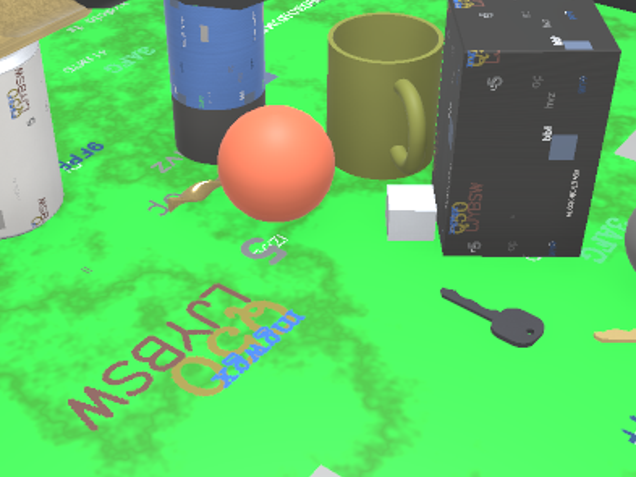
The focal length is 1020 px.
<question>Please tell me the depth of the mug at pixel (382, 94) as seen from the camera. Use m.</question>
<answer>around 0.594 meters</answer>
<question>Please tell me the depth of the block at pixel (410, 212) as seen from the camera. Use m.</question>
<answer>around 0.570 meters</answer>
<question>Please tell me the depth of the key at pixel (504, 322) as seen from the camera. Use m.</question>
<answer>around 0.524 meters</answer>
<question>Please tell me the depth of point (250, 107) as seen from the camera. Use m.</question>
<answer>around 0.627 meters</answer>
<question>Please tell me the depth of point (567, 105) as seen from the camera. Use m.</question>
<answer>around 0.513 meters</answer>
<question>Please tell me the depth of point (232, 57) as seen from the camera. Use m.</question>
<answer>around 0.599 meters</answer>
